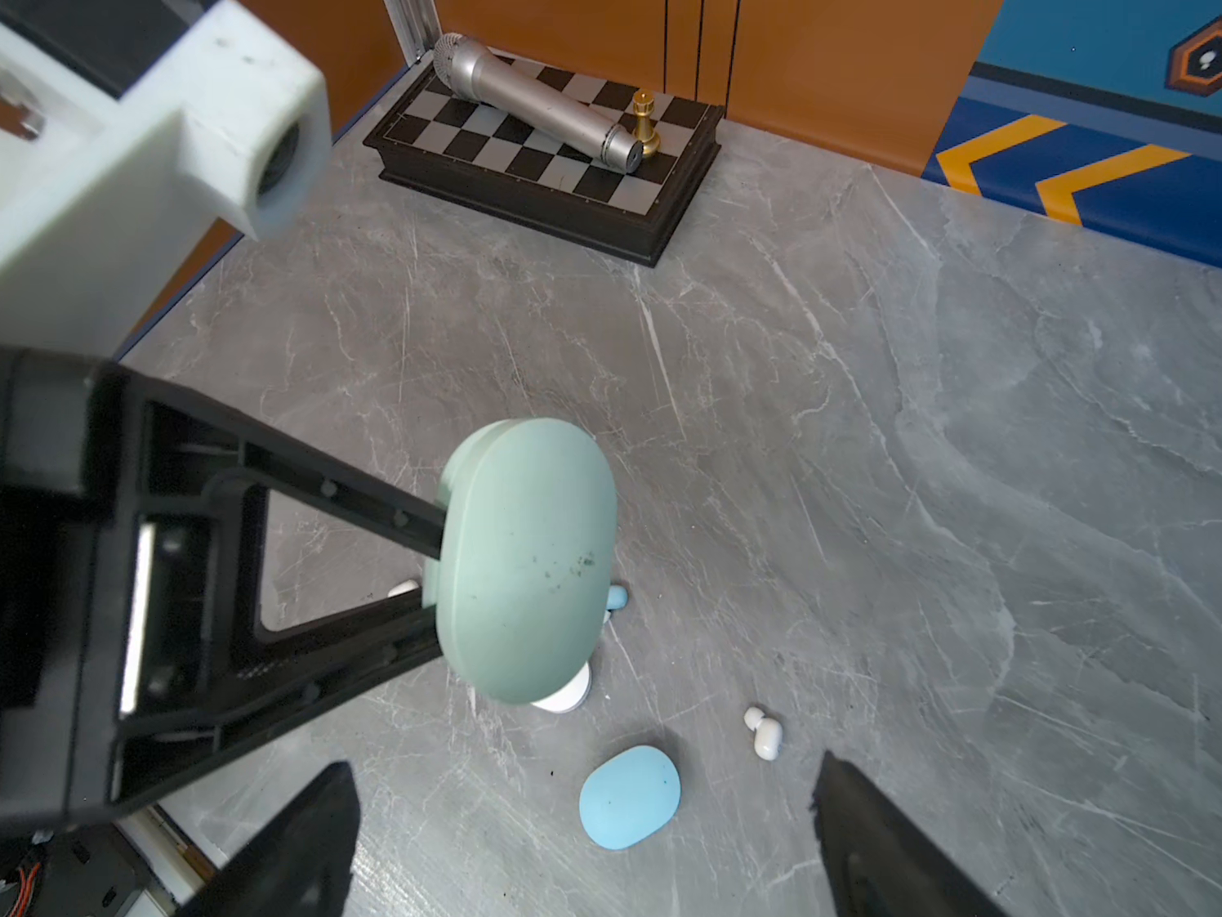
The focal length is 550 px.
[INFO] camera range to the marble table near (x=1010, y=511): 0.371 m
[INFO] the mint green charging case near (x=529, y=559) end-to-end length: 0.062 m
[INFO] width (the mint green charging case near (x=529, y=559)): 0.038 m
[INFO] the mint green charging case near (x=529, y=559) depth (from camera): 0.117 m
